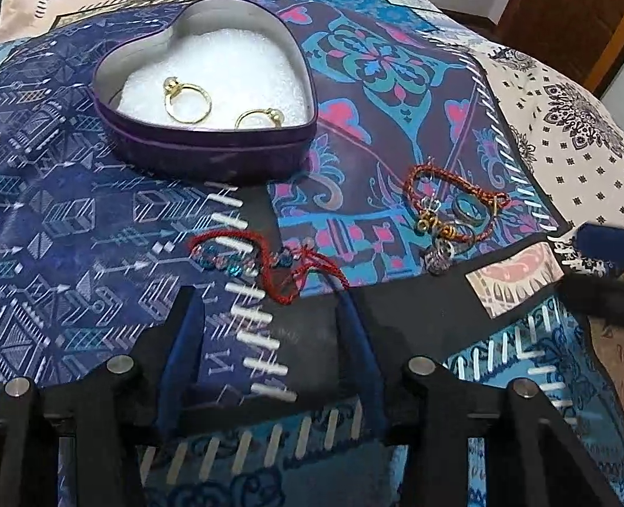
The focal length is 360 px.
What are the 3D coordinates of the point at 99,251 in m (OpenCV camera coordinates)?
(-0.081, 0.001, 0.122)

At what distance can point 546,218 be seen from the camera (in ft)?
0.686

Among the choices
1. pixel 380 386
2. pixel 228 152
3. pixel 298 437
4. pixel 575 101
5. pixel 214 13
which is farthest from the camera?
pixel 575 101

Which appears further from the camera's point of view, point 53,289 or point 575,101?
point 575,101

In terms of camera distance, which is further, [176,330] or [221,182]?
[221,182]

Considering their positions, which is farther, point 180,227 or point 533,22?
point 533,22

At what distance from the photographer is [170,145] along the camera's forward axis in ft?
0.411

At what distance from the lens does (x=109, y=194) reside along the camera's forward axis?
13.2 cm

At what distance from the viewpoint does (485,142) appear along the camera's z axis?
0.218m

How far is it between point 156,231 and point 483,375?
5.87 inches

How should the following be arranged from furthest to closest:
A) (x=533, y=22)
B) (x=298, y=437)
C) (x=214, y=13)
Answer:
1. (x=533, y=22)
2. (x=214, y=13)
3. (x=298, y=437)

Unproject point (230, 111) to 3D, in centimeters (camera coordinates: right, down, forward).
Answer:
(-3.4, -6.0, 14.3)

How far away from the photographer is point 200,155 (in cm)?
13.2

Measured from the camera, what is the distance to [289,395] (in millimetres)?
113

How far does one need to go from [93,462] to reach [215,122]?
0.431 ft

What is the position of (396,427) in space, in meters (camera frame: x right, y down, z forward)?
(0.018, 0.037, 0.068)

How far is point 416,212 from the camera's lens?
0.588 feet

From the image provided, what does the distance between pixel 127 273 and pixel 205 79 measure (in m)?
0.094

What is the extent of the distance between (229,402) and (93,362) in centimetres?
4.8

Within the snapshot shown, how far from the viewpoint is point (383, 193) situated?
0.178 meters

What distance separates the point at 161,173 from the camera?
143 millimetres

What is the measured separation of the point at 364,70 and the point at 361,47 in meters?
0.028

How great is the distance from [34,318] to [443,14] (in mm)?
652
